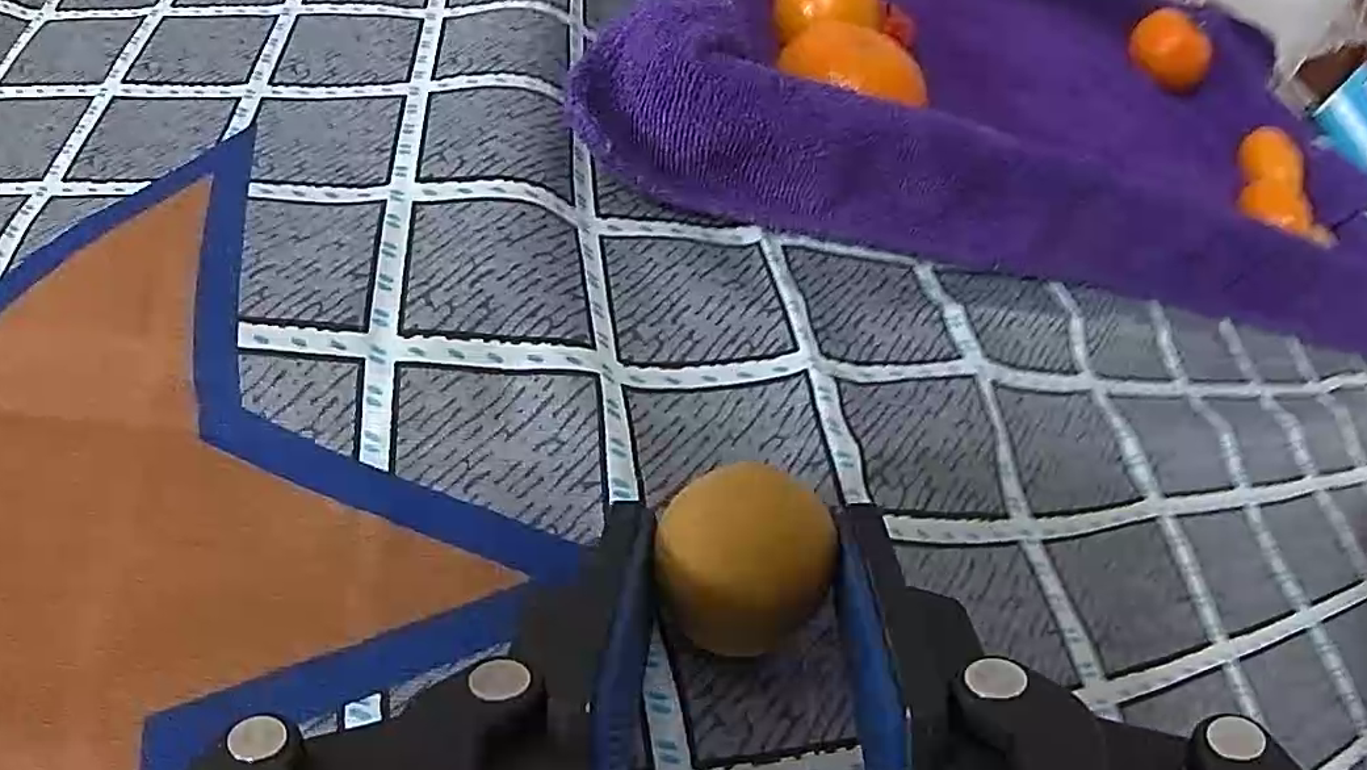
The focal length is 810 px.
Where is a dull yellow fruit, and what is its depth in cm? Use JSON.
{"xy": [745, 560], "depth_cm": 10.5}
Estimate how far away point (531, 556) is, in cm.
11.7
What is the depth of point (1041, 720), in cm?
6.8
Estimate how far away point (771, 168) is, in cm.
17.4
